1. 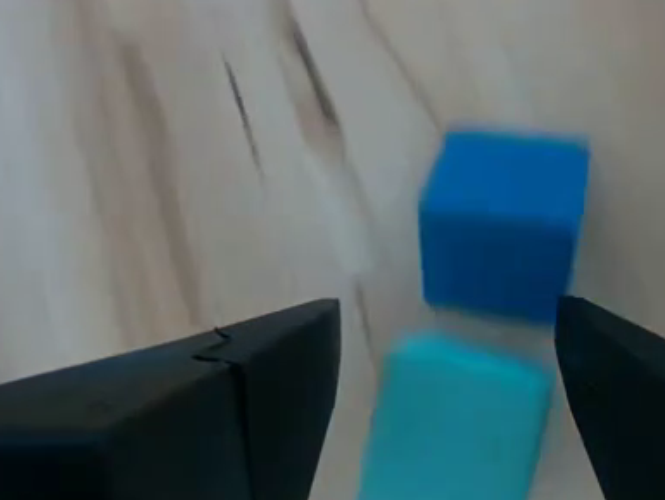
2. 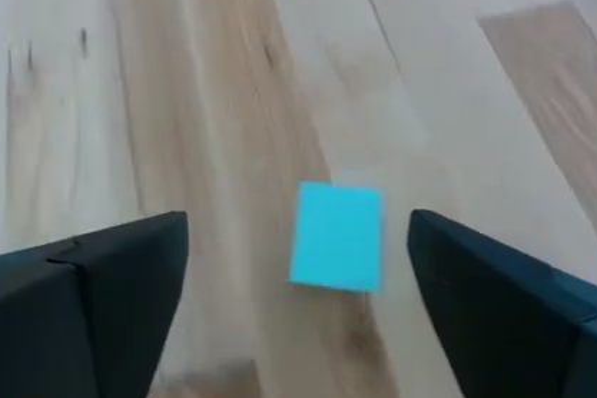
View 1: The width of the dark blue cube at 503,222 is 0.030 metres.
